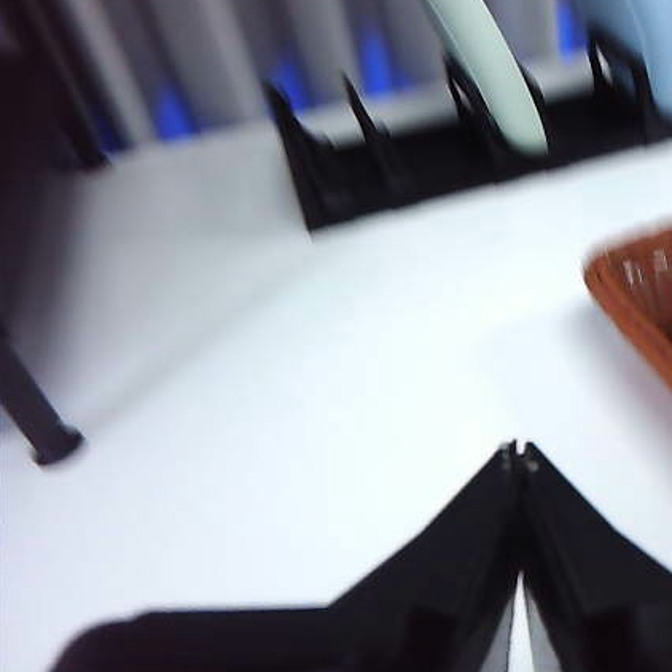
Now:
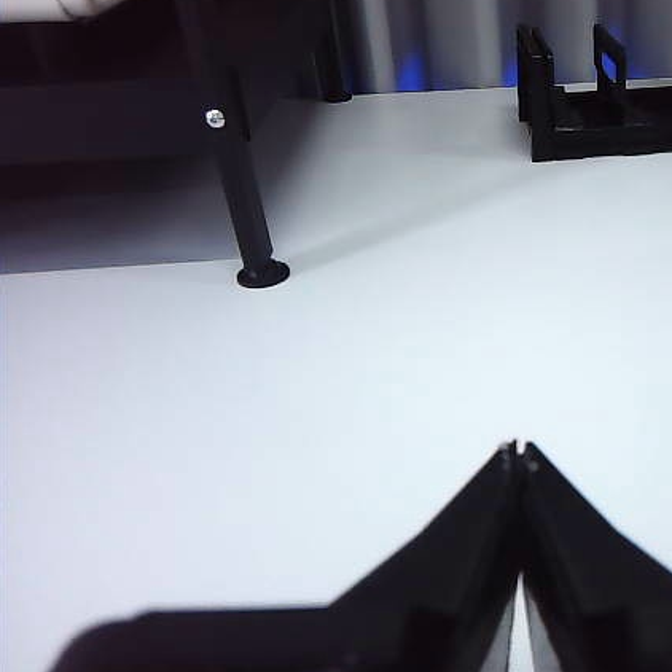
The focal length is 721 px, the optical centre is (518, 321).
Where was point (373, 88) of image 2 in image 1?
[130, 136]
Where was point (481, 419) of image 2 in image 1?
[284, 579]
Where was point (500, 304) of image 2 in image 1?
[291, 436]
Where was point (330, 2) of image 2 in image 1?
[60, 64]
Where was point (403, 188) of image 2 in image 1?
[182, 293]
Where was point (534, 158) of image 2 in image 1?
[307, 225]
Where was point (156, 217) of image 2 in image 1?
out of view
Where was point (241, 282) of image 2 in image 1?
[35, 458]
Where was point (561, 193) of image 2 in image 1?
[338, 275]
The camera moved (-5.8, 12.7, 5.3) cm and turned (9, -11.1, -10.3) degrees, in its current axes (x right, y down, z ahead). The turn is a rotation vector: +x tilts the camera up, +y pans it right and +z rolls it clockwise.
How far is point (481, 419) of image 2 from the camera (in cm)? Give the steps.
Match in image 1: (284, 579)
Lens distortion: small
With the camera's turn undone = (284, 579) rotated by (-9, 11.1, 10.3) degrees = (368, 662)
Shift in y = 662 - 419 = 243 px
Pixels from centre = 662 - 321 = 341 px
Depth = (focal length × move down - pixels from centre × move ahead) / shift = (721 × 12.7 - 341 × 5.3) / 243 = (9156.7 - 1807.3) / 243 = 7349.4 / 243 = 30.2 cm
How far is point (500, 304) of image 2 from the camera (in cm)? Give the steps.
Match in image 1: (291, 436)
Lens distortion: small
With the camera's turn undone = (291, 436) rotated by (-9, 11.1, 10.3) degrees = (405, 518)
Shift in y = 518 - 304 = 214 px
Pixels from centre = 518 - 321 = 197 px
Depth = (focal length × move down - pixels from centre × move ahead) / shift = (721 × 12.7 - 197 × 5.3) / 214 = (9156.7 - 1044.1) / 214 = 8112.6 / 214 = 37.9 cm
